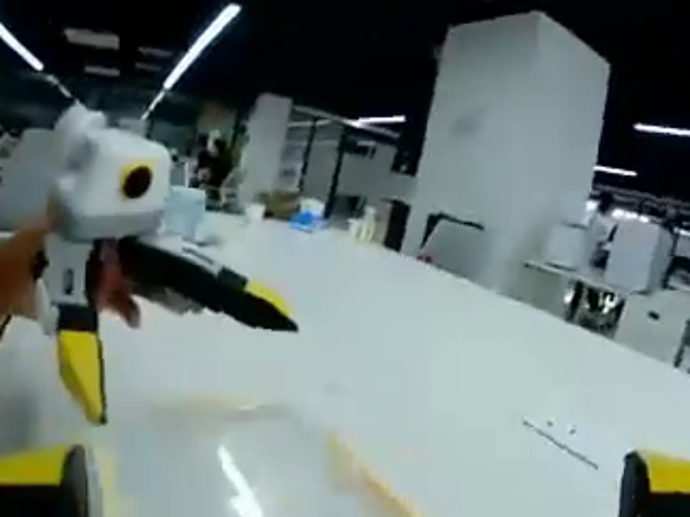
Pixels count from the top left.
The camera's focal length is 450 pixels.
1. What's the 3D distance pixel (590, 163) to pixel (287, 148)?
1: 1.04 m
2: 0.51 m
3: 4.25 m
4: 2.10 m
3
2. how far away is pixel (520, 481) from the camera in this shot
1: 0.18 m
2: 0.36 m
2
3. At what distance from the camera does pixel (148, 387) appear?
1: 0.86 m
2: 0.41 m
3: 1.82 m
2
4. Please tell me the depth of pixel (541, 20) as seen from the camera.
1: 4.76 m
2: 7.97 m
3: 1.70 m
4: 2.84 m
4
